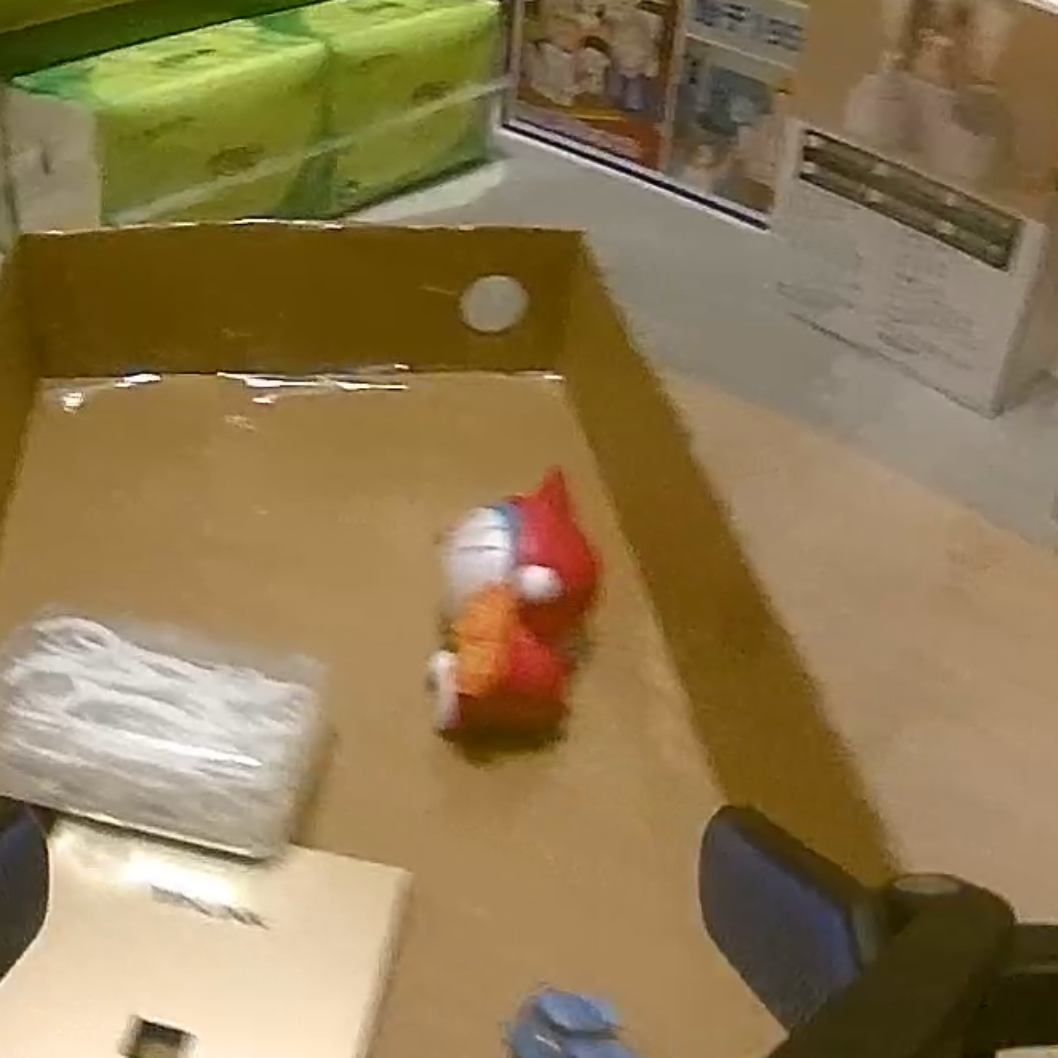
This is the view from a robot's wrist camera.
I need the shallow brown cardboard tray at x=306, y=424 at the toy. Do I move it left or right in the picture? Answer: right
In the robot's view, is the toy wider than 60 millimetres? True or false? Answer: false
